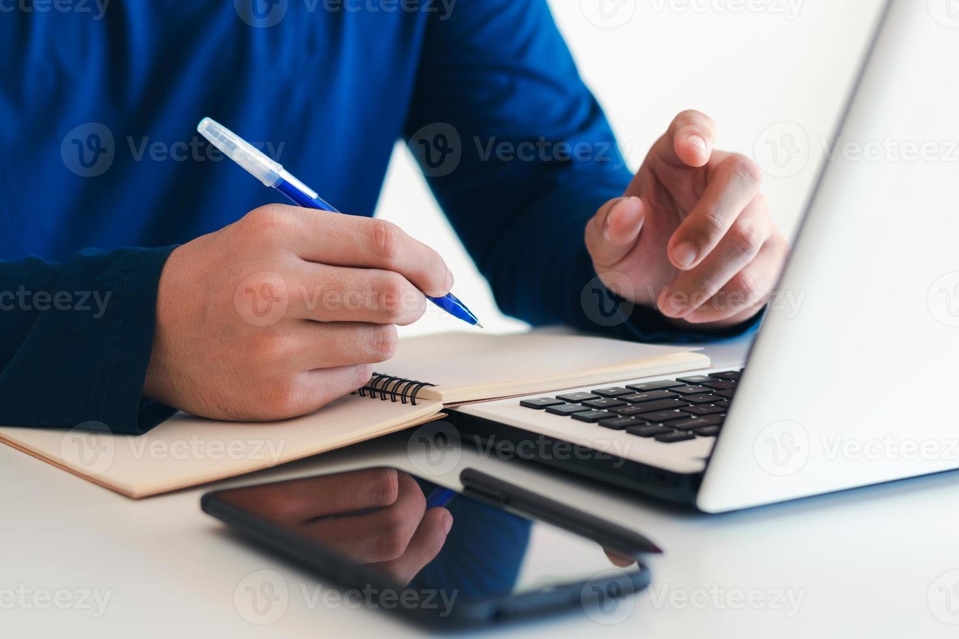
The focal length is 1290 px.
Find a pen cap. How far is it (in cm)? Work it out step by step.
Pixel: (241, 151)
Endpoints: (199, 120), (279, 180)
Span in pixels = sqrt((279 - 199)^2 + (180 - 120)^2) = 100 px
True span ≈ 4.2 cm
Distance from the camera = focal length * true span / span in pixels = 1290 * 4.2 / 100 = 54.2 cm
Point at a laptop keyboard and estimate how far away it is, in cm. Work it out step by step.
Pixel: (652, 407)
Endpoints: (522, 405), (729, 403)
Span in pixels = sqrt((729 - 522)^2 + (405 - 403)^2) = 207 px
True span ≈ 7.5 cm
Distance from the camera = focal length * true span / span in pixels = 1290 * 7.5 / 207 = 46.7 cm
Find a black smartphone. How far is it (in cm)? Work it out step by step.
Pixel: (442, 544)
Endpoints: (200, 502), (646, 579)
Span in pixels = sqrt((646 - 200)^2 + (579 - 502)^2) = 453 px
True span ≈ 13.1 cm
Distance from the camera = focal length * true span / span in pixels = 1290 * 13.1 / 453 = 37.3 cm
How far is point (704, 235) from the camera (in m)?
0.574
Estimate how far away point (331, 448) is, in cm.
45.4
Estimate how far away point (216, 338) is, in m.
0.485
